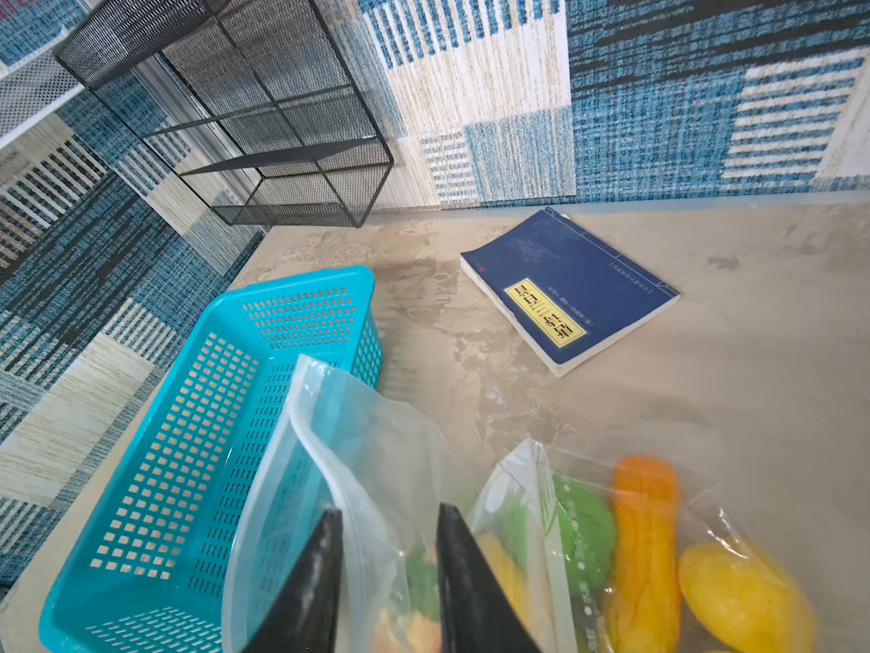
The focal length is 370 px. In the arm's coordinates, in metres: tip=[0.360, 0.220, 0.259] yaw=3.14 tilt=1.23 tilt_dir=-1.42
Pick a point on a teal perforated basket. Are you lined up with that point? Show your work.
Teal perforated basket: at (136, 590)
Where the gripper would land if lowered straight down: (528, 621)
Gap right in the image ≈ -0.371 m
Gap up in the image ≈ 0.037 m
Image right, in the arm's axes = (cos(yaw), sin(yaw)) = (cos(3.14), sin(3.14)) = (-1.000, 0.002)
Image up, in the arm's axes = (-sin(yaw), cos(yaw)) = (-0.002, -1.000)
Move = gap right · image right + gap up · image up = -0.371 · (-1.000, 0.002) + 0.037 · (-0.002, -1.000) = (0.371, -0.038) m
Target = tip + move = (0.360, 0.220) + (0.371, -0.038) = (0.731, 0.182) m
Distance to move = √(0.371² + (-0.038)²) = 0.373 m
Lined up (within 0.02 m)? 0.373 ≥ 0.02, so no
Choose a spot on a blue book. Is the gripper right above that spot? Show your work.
Blue book: at (575, 295)
Where the gripper would land if lowered straight down: (528, 621)
Gap right in the image ≈ 0.112 m
Gap up in the image ≈ 0.239 m
Image right, in the arm's axes = (cos(yaw), sin(yaw)) = (cos(3.14), sin(3.14)) = (-1.000, 0.002)
Image up, in the arm's axes = (-sin(yaw), cos(yaw)) = (-0.002, -1.000)
Move = gap right · image right + gap up · image up = 0.112 · (-1.000, 0.002) + 0.239 · (-0.002, -1.000) = (-0.112, -0.239) m
Target = tip + move = (0.360, 0.220) + (-0.112, -0.239) = (0.248, -0.019) m
Distance to move = √((-0.112)² + (-0.239)²) = 0.264 m
Lined up (within 0.02 m)? 0.264 ≥ 0.02, so no
